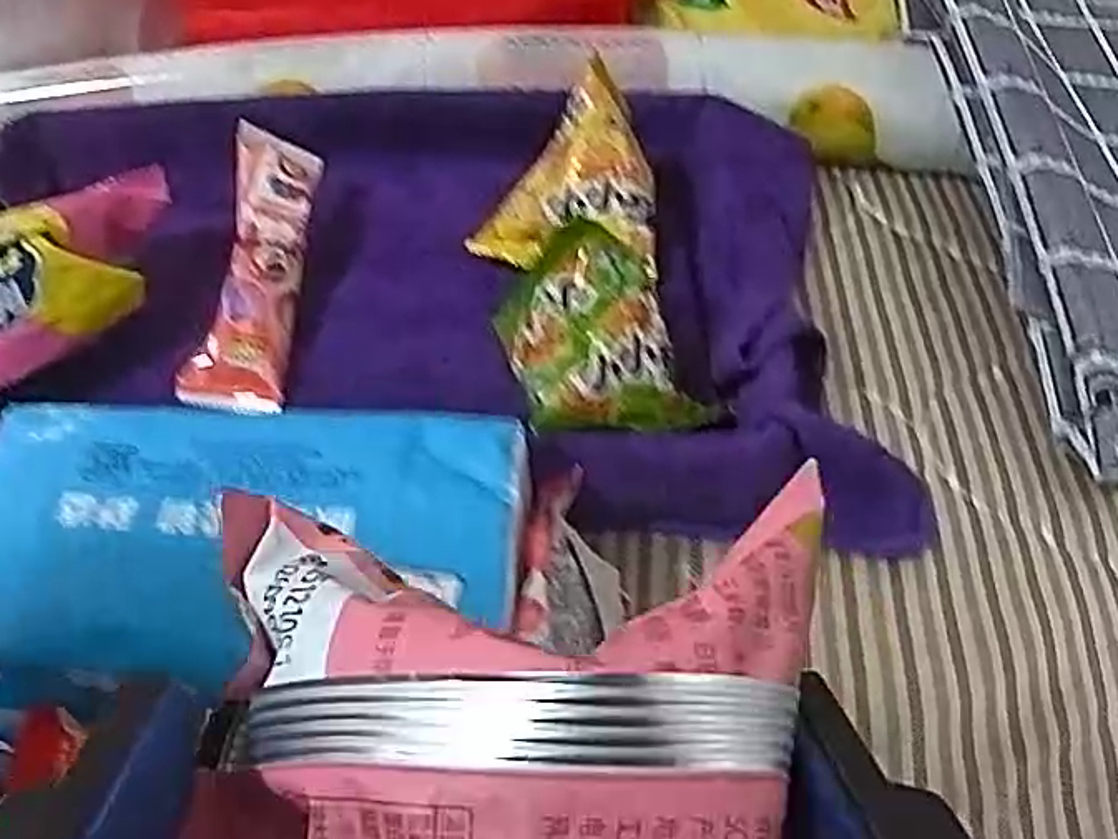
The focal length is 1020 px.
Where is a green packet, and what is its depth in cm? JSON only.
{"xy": [585, 341], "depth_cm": 30.7}
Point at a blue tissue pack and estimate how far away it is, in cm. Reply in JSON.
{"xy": [77, 559], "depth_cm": 24.1}
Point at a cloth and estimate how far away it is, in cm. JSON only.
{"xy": [391, 333], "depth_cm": 37.3}
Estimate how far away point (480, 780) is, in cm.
9.1
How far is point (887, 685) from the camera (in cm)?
27.0
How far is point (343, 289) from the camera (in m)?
0.393
